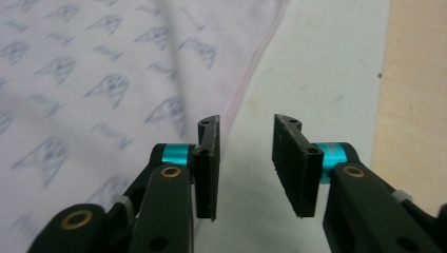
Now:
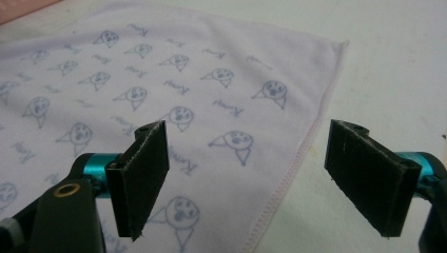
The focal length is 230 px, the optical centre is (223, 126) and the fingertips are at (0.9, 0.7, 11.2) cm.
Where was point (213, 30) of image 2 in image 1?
out of view
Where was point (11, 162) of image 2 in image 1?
out of view
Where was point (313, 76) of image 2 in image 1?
[248, 31]
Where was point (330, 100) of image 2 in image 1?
[263, 55]
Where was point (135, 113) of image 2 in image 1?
[61, 87]
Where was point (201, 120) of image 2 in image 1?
[137, 88]
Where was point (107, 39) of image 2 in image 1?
[23, 3]
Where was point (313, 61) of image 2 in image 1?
[251, 14]
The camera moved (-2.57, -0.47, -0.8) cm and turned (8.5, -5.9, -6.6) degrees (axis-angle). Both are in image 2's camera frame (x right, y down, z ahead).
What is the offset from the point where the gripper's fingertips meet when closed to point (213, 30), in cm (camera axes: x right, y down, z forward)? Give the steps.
In image 1: out of view, so can't triangulate
Depth ≈ 27.8 cm
Right of the camera = (x - centre x) * depth / focal length = (213 - 223) * 27.8 / 230 = -1.2 cm
Down from the camera = (y - centre y) * depth / focal length = (30 - 126) * 27.8 / 230 = -11.6 cm
Offset = (right, down, depth) - fingertips = (-1.2, -11.6, 27.8) - (0.9, 0.7, 11.2) = (-2.1, -12.3, 16.6) cm
Between the fingers? no
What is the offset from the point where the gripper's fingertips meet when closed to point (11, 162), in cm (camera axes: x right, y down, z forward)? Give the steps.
In image 1: out of view, so can't triangulate
Depth ≈ 17.1 cm
Right of the camera ≈ -15.9 cm
Down from the camera ≈ 2.8 cm
Offset = (right, down, depth) - fingertips = (-15.9, 2.8, 17.1) - (0.9, 0.7, 11.2) = (-16.8, 2.1, 5.9) cm
Between the fingers? no
